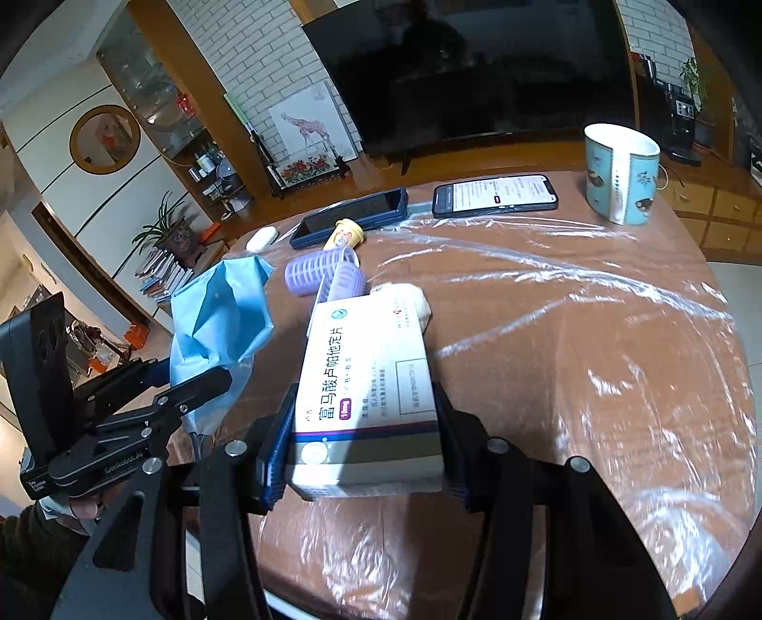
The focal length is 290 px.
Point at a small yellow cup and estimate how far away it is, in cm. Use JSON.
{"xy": [345, 232], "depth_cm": 31.2}
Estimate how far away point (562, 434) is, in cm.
13.7
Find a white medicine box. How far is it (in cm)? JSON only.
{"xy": [367, 382], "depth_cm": 10.6}
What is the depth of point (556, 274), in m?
0.202
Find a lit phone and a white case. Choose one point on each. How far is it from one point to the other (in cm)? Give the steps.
Lit phone: pixel (496, 196), depth ≈ 28.0 cm
White case: pixel (262, 239), depth ≈ 43.1 cm
Difference across the image ≈ 30.7 cm
Depth difference = 43.1 − 28.0 = 15.1 cm
Straight-line distance = √(difference across the image² + depth difference²) = √(30.7² + 15.1²) = 34.2 cm
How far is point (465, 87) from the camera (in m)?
0.800
